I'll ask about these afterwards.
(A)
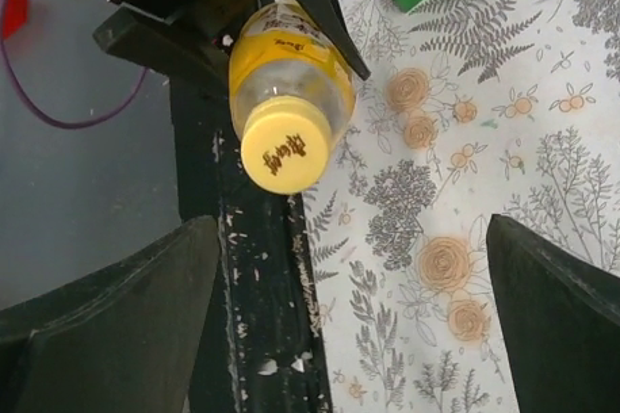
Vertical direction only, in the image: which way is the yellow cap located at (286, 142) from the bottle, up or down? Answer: Down
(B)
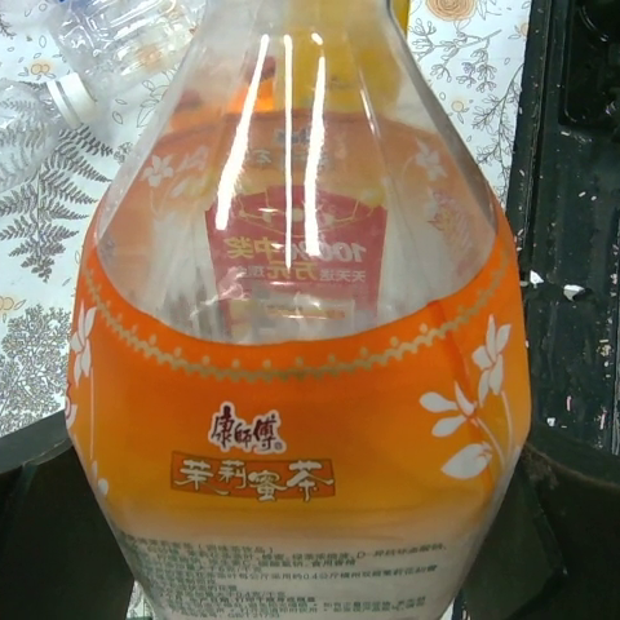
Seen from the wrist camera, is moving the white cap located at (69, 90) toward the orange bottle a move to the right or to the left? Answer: Right
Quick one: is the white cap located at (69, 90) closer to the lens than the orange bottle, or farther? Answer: Farther
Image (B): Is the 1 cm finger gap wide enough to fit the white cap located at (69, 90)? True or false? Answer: False
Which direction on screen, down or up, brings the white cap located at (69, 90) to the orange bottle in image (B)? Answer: Down
